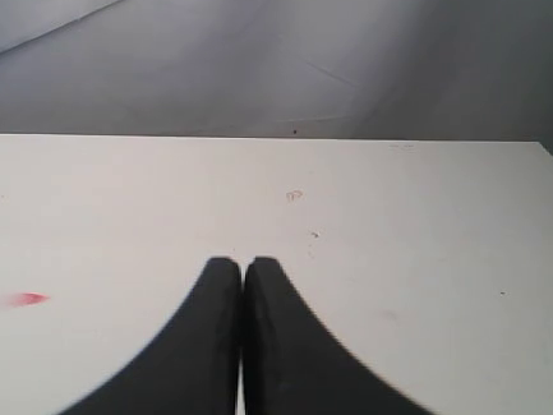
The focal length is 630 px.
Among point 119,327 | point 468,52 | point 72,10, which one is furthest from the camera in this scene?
point 468,52

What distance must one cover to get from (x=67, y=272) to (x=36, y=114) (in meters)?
0.587

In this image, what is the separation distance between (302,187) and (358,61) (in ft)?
1.421

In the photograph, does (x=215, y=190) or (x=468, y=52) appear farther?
(x=468, y=52)

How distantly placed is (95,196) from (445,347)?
13.02 inches

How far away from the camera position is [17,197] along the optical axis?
568 millimetres

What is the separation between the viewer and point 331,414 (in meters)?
0.068

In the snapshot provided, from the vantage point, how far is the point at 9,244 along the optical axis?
0.503 m

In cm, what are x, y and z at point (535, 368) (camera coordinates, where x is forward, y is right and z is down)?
(41.4, 15.9, 9.9)

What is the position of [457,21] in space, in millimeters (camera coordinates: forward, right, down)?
(945, 269, -278)

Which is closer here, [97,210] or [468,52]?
[97,210]

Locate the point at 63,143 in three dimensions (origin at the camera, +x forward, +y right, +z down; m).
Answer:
(0.673, -0.233, -0.070)

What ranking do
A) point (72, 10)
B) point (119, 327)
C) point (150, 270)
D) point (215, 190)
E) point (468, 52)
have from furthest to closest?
point (468, 52), point (72, 10), point (215, 190), point (150, 270), point (119, 327)

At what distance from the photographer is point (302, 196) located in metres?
0.592

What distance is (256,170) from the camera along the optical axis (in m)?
0.633

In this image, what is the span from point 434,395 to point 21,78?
0.799 meters

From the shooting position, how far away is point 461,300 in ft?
1.535

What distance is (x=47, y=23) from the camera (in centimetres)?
89.5

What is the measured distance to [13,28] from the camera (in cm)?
89.3

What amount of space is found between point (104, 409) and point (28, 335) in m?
0.381

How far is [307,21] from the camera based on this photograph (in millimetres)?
936

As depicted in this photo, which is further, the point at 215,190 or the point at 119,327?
the point at 215,190

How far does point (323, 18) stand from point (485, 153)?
0.366m
